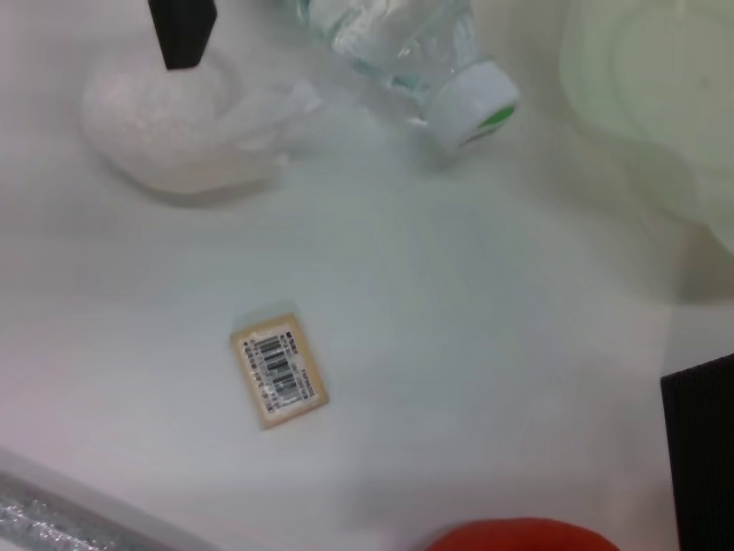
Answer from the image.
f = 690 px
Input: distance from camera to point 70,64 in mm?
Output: 258mm from the camera.
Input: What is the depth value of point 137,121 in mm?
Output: I'd estimate 242mm.
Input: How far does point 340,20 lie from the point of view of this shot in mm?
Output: I'd estimate 252mm.
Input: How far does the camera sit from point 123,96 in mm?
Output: Point 123,96 sits about 242mm away.
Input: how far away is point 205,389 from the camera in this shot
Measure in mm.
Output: About 228mm.
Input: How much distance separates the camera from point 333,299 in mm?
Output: Roughly 249mm.
